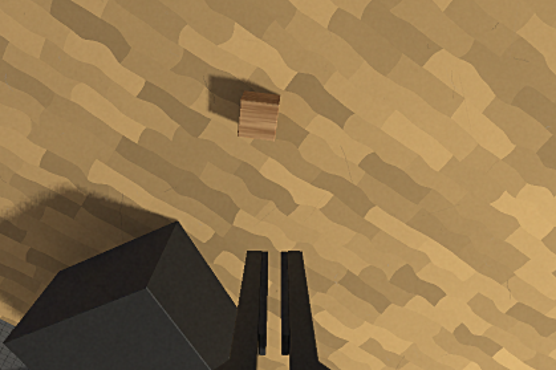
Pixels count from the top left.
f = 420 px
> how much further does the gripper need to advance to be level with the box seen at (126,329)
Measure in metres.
0.107 m or so.
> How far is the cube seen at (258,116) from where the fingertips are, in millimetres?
About 177 mm straight-line.
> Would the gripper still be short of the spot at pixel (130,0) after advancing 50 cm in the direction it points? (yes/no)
no
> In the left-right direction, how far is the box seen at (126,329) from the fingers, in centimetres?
About 11.4 cm to the left.
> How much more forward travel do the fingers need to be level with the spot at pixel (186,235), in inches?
Estimated 7.8 in.
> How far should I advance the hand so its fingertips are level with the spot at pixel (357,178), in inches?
About 7.8 in.
